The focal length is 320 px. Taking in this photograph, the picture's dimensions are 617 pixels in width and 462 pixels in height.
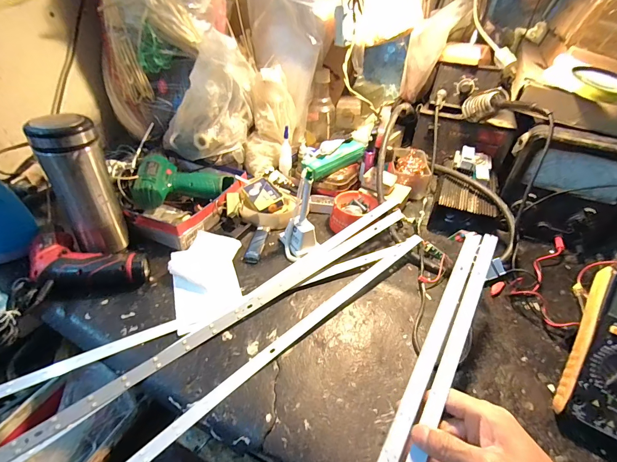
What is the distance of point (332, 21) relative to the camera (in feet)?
1.82

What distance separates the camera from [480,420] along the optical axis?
0.882 ft

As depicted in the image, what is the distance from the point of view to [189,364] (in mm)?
361

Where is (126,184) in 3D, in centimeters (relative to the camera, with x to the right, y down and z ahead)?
(-29.9, -7.6, 52.1)

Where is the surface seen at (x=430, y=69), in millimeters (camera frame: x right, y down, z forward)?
(236, -315, 616)

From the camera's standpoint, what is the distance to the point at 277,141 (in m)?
0.63

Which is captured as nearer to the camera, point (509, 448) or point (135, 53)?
point (509, 448)

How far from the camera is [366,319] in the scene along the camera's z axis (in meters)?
0.42

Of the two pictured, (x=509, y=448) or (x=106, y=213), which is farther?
(x=106, y=213)

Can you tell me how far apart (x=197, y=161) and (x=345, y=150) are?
0.965 feet

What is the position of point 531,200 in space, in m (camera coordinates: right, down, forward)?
(0.379, -0.051, 0.538)

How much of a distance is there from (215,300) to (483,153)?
59.2 cm

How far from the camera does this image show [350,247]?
49.0 centimetres

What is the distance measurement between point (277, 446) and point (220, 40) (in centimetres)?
55.9

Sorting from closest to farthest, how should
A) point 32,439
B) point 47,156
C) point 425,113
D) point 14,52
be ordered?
1. point 32,439
2. point 47,156
3. point 14,52
4. point 425,113

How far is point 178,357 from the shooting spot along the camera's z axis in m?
0.37

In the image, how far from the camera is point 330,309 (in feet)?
1.39

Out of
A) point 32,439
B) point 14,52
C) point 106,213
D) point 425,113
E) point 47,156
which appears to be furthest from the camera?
point 425,113

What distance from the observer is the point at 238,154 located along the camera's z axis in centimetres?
62.5

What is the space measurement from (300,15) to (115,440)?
0.67 m

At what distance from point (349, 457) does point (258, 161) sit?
1.649ft

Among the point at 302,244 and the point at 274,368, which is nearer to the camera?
the point at 274,368

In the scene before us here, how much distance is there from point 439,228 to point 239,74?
44.5 cm
